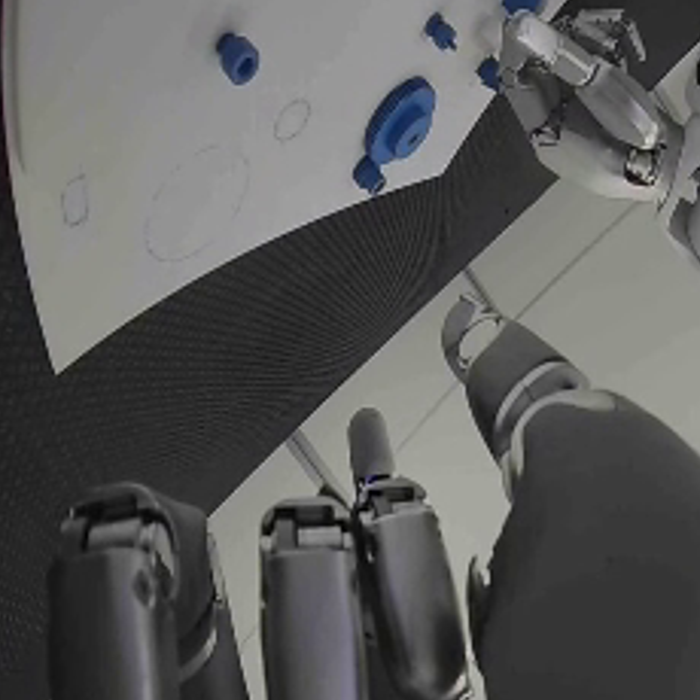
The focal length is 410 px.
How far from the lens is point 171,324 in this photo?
0.293 metres

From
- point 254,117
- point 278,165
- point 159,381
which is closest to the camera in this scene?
point 254,117

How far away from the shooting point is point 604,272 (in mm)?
1384

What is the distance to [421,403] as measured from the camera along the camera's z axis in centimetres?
155.7

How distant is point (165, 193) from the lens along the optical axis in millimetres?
203

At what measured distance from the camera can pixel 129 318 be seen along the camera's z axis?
240 millimetres

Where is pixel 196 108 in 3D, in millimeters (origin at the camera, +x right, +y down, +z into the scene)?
(-73, -88, 181)

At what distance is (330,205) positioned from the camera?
0.339 meters

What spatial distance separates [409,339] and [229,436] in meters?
1.029

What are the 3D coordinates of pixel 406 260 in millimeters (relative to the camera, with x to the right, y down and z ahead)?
(85, -115, 659)

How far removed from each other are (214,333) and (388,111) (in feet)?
0.637

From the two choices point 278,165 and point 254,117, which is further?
point 278,165

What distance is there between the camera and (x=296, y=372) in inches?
25.37

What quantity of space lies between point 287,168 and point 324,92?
0.152 feet

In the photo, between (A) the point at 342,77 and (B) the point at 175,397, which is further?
(B) the point at 175,397

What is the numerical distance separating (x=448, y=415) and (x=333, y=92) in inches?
53.51

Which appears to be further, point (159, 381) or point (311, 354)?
point (311, 354)

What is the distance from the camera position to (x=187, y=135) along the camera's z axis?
0.188 metres

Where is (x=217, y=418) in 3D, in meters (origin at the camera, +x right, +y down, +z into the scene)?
(-0.161, 0.059, 0.497)

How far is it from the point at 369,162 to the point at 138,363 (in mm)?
201

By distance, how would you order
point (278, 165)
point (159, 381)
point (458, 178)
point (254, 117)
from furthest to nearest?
point (458, 178) > point (159, 381) > point (278, 165) > point (254, 117)

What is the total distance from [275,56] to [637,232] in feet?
5.053

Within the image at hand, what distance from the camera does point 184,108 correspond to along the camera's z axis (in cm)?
17.6
